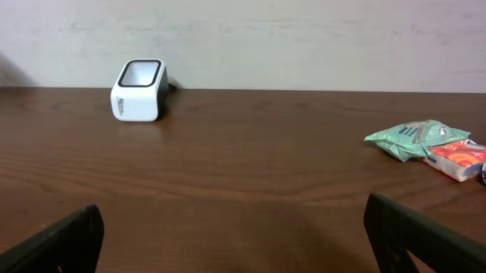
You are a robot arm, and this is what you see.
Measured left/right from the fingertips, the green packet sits 10 inches to the right.
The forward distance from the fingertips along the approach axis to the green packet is 10 inches.
